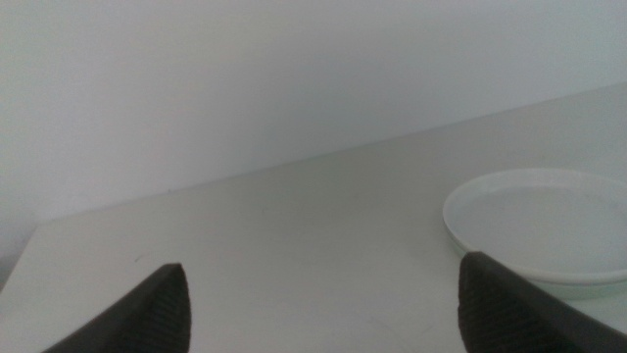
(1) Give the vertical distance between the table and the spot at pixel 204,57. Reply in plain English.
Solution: It's 185mm up.
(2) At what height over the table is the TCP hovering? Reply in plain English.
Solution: The drop is 197mm.
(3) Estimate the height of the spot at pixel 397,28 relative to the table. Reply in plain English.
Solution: Its height is 181mm.
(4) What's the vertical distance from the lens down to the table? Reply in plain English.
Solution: It's 276mm up.
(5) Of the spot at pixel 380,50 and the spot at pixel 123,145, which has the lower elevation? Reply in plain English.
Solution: It's the spot at pixel 123,145.
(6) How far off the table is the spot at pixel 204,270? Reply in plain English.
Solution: It's 0mm up.
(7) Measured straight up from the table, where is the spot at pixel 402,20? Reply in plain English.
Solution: Its height is 190mm.
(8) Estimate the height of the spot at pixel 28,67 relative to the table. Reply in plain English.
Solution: It's 210mm up.
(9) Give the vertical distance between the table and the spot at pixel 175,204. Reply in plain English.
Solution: Its height is 0mm.
